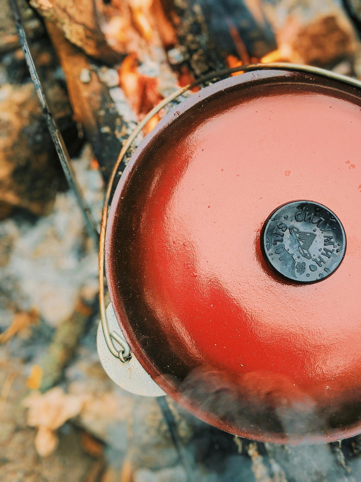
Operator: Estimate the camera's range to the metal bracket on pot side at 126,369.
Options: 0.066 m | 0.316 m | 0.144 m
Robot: 0.316 m
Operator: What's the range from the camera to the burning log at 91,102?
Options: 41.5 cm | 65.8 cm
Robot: 41.5 cm
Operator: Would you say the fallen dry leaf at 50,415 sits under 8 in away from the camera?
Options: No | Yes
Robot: No
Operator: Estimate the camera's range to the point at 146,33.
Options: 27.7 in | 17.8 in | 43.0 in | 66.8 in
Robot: 17.8 in
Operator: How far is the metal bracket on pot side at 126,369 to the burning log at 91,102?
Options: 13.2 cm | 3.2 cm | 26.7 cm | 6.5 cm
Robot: 26.7 cm
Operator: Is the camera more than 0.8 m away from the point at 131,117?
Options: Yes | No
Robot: No
